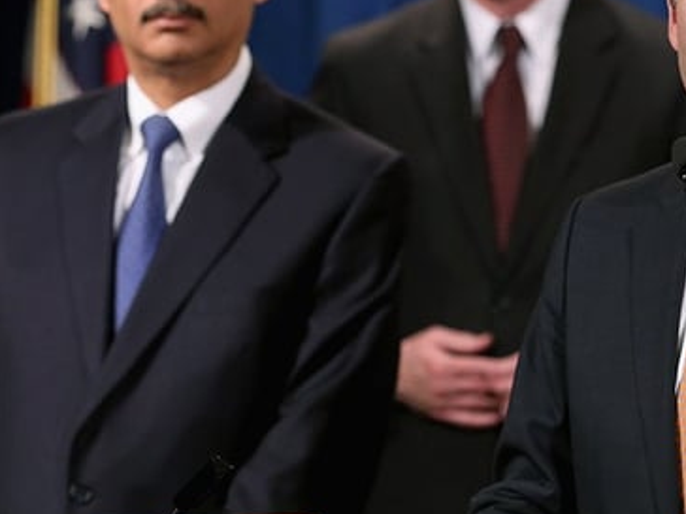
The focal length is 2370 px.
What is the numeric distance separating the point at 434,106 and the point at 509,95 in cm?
14

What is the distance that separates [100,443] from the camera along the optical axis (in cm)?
334

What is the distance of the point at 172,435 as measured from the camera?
3330 millimetres

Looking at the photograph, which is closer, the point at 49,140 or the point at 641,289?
the point at 641,289

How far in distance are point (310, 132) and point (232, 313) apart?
36 cm

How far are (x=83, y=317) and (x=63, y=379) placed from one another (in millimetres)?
94

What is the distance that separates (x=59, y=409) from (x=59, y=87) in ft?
8.18

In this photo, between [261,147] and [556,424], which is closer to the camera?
[556,424]

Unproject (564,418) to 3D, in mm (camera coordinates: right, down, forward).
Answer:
(247, 180, 2638)

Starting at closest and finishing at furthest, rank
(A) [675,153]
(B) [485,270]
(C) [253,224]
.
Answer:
(A) [675,153] < (C) [253,224] < (B) [485,270]

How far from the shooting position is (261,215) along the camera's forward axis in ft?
11.3

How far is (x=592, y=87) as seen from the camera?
13.5ft

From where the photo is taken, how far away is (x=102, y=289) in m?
3.43

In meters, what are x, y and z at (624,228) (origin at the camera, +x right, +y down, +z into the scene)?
(0.32, -0.03, 2.65)

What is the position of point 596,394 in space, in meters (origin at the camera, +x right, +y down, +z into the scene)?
(0.28, 0.15, 2.57)

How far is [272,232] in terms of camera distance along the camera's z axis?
11.3 feet

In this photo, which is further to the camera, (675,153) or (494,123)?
(494,123)

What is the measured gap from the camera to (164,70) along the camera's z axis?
356cm

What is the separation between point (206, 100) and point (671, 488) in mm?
1314

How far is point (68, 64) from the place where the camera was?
19.0 feet

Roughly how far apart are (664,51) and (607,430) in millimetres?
1725

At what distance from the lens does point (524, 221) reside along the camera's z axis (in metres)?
4.08

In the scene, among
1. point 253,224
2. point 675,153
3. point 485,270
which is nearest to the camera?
point 675,153
